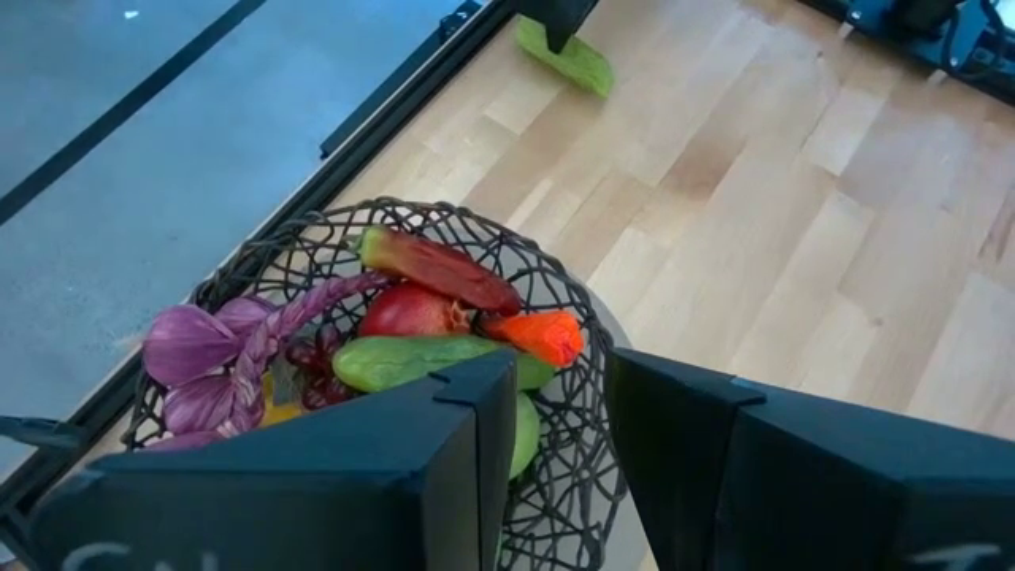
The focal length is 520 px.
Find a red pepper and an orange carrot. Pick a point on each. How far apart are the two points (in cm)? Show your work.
Red pepper: at (436, 265), depth ≈ 36.9 cm
Orange carrot: at (540, 337), depth ≈ 33.2 cm
Difference across the image ≈ 8.6 cm
Depth difference = 36.9 - 33.2 = 3.7 cm
Straight-line distance = √(difference across the image² + depth difference²) = √(8.6² + 3.7²) = 9.4 cm
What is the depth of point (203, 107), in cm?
148.5
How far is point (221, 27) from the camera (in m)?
1.582
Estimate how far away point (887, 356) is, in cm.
44.7
